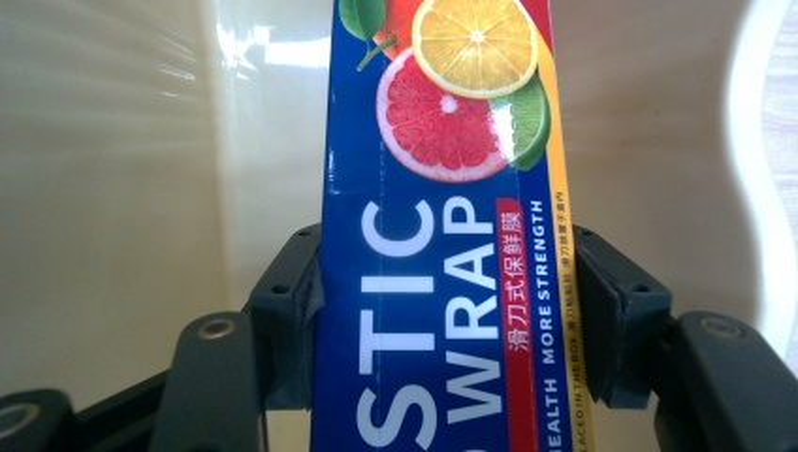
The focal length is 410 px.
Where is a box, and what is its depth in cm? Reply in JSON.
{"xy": [443, 283], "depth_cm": 8.2}
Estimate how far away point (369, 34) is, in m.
0.091
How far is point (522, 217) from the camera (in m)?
0.084
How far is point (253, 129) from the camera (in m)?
0.203
